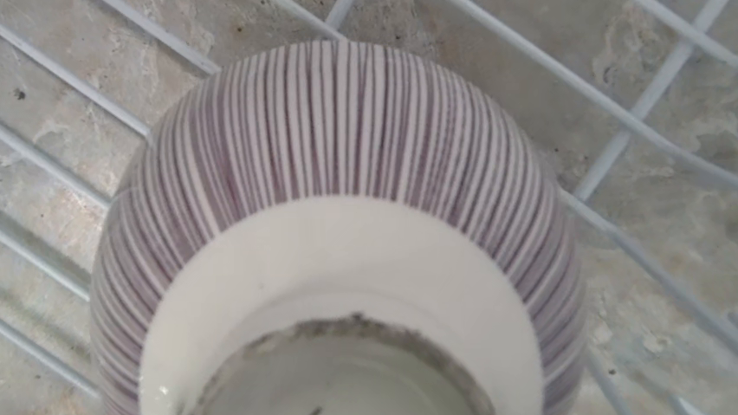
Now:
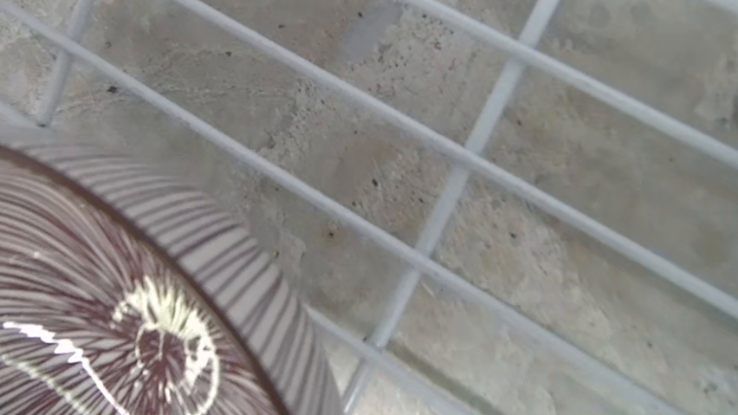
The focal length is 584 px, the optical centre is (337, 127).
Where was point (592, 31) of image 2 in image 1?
out of view
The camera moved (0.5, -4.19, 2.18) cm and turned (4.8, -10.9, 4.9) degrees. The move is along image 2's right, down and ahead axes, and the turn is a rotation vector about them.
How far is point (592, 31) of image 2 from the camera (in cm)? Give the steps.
Match in image 1: out of view, so can't triangulate
Depth ~ 14.6 cm
